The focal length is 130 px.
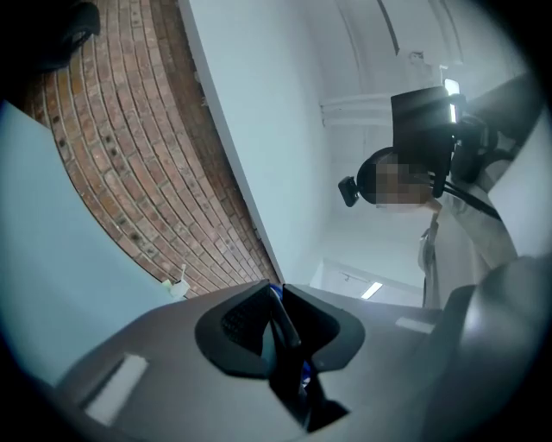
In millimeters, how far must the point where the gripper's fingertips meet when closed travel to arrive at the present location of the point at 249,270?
1080

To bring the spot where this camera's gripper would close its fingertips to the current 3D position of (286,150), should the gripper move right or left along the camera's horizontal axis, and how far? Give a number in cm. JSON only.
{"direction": "right", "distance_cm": 7.5}

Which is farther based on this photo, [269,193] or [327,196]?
[327,196]

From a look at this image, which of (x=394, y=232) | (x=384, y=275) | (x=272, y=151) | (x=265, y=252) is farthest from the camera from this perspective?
(x=394, y=232)

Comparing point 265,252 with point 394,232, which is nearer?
point 265,252

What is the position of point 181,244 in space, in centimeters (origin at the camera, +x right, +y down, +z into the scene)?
(-48.6, 13.0, 58.5)

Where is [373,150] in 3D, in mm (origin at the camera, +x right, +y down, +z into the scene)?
(1273, -895, 1340)

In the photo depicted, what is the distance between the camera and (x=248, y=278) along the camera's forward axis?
1.097 m

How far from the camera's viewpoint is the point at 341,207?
2.238m

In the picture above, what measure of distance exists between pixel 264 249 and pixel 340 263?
126.3 centimetres

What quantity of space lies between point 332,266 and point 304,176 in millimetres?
1496

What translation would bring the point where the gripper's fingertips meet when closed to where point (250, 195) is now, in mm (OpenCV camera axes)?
(-154, -194, 636)

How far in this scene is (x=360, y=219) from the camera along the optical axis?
7.080 ft

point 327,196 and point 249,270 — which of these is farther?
point 327,196

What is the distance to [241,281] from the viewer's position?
1025 mm

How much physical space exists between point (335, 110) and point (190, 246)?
1925mm

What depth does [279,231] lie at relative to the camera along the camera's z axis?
1065 mm

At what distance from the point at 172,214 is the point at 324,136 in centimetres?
179.0

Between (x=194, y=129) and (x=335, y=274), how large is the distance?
3.751 metres

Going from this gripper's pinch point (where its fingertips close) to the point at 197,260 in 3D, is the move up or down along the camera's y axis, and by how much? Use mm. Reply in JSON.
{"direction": "down", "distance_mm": 184}

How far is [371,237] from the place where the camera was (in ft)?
6.107

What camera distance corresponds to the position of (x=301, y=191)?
121.2 cm

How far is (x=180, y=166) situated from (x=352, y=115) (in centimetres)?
173.8

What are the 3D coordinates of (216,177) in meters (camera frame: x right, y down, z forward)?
(-0.326, -0.235, 0.672)

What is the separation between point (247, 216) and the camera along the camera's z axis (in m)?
0.930

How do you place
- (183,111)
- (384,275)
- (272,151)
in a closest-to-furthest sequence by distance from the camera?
(183,111) → (272,151) → (384,275)

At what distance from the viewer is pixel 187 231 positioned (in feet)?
1.979
